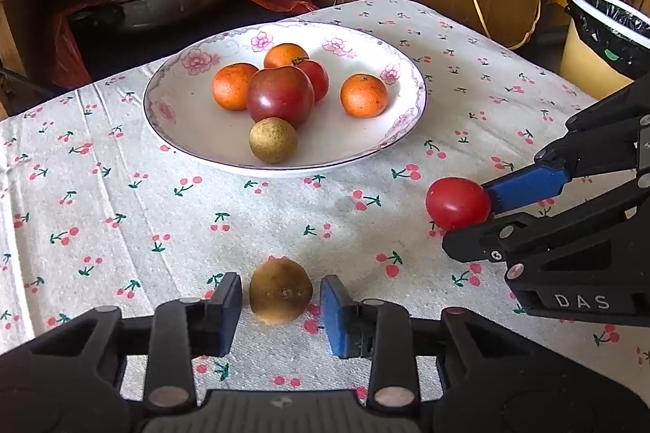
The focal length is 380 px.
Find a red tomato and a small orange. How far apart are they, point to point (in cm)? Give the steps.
Red tomato: pixel (457, 202), depth ≈ 17.0 cm
Small orange: pixel (365, 97), depth ≈ 22.8 cm
Offset in the image plane ≈ 7.1 cm
Depth offset = 22.8 − 17.0 = 5.8 cm
Total distance = √(offset in the image plane² + depth offset²) = √(7.1² + 5.8²) = 9.2 cm
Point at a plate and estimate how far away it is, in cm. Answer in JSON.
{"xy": [182, 111], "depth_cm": 24.8}
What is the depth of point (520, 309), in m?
0.150
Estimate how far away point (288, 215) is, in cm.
20.1
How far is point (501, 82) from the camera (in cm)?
28.1
